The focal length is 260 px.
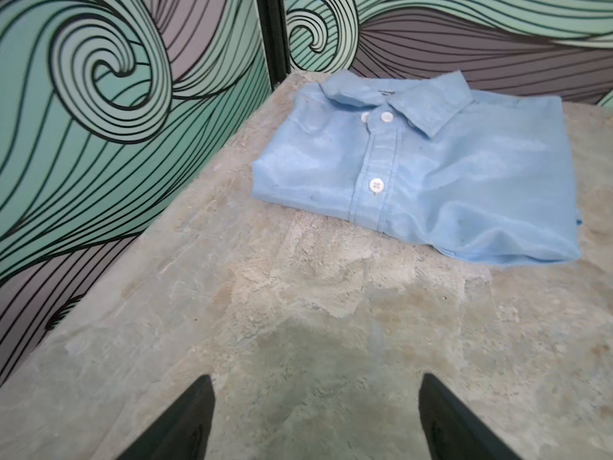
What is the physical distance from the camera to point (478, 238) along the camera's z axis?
175 millimetres

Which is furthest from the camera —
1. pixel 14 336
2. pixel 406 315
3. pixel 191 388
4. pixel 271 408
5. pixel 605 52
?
pixel 605 52

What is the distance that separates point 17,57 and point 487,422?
0.366 metres

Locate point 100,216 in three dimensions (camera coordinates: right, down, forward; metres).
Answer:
(-0.197, -0.013, 0.255)

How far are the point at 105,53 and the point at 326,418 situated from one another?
1.034 feet

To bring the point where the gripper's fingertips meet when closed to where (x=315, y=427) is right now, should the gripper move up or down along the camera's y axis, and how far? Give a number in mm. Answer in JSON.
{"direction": "down", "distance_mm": 51}

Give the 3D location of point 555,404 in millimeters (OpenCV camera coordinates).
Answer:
(141, 92, 138)

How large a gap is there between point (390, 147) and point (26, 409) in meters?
0.305

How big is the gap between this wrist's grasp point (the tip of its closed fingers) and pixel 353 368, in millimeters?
76

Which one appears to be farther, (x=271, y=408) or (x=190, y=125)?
(x=190, y=125)

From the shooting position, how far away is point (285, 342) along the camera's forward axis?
0.172 meters

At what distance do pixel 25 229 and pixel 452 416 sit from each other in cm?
29.8

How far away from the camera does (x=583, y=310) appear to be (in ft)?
0.547

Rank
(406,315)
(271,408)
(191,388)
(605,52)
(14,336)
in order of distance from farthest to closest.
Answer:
(605,52), (14,336), (406,315), (271,408), (191,388)

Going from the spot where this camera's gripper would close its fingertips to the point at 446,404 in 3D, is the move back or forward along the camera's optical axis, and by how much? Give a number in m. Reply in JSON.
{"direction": "back", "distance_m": 0.020}

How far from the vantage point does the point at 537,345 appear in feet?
0.513

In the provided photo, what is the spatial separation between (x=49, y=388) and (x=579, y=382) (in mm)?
324

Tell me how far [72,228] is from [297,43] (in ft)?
1.282

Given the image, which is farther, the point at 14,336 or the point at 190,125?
the point at 190,125

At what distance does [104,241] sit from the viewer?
0.864ft

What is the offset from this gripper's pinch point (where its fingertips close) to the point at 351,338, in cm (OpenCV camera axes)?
(2.8, 1.5, 7.6)

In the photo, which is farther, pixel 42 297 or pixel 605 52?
pixel 605 52

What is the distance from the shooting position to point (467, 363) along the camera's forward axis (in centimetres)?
15.4

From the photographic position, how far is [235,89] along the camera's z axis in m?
0.381

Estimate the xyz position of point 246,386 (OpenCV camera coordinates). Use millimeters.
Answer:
(-36, 90, 158)

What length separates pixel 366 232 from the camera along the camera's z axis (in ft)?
0.729

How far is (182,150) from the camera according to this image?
322 mm
